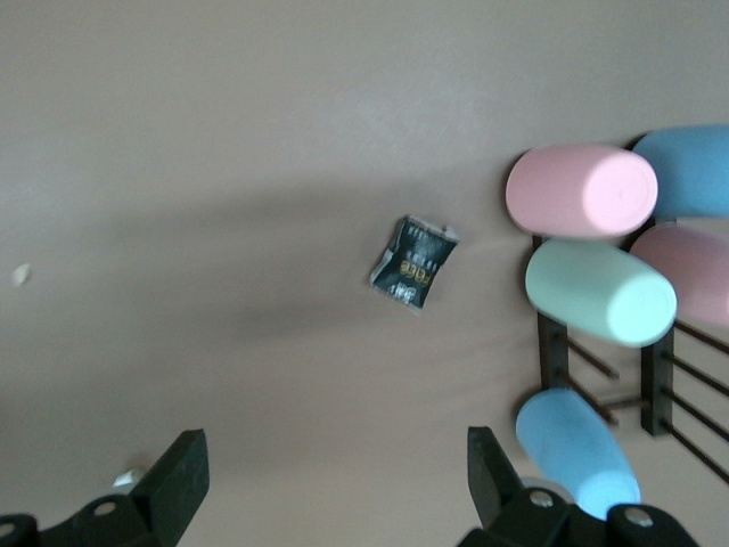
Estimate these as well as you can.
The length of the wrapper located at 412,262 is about 73 mm.
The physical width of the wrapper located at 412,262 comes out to 51 mm.
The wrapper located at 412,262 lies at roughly 397 mm from the camera.
